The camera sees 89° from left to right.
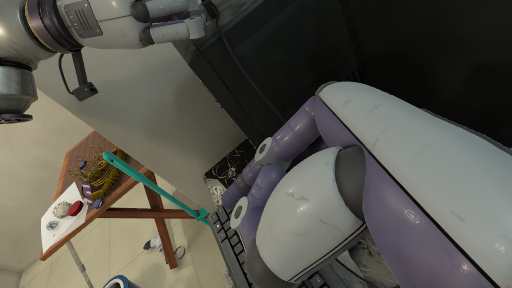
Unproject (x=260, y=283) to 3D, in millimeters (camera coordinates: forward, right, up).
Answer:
(100, 2, -53)

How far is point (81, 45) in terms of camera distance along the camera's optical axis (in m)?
0.313

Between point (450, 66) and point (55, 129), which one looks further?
point (55, 129)

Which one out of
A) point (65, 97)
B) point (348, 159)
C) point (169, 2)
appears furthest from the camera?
point (65, 97)

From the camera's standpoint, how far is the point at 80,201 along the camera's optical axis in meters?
1.058

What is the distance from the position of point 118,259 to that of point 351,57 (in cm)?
207.5

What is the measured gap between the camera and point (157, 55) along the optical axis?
1.767 ft

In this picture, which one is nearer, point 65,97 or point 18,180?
point 65,97

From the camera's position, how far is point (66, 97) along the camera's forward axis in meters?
0.505

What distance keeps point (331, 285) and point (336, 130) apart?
1.106 ft

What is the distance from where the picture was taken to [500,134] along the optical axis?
9.61 inches

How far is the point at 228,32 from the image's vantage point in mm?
302

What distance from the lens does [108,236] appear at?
2079mm

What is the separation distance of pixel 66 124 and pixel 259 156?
89.52 inches

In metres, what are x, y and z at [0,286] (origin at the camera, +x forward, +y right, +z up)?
(2.161, -2.118, -1.181)

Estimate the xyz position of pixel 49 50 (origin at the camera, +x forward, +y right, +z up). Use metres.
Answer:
(0.307, -0.243, 0.110)

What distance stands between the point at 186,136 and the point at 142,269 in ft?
4.700

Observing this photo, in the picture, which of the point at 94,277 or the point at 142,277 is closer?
the point at 142,277

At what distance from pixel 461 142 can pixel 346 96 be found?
0.157 ft

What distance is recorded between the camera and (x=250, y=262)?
103mm

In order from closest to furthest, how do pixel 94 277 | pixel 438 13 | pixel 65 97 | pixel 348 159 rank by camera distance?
pixel 348 159 → pixel 438 13 → pixel 65 97 → pixel 94 277

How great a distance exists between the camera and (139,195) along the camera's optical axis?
2.218 meters

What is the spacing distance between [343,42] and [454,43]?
0.561ft
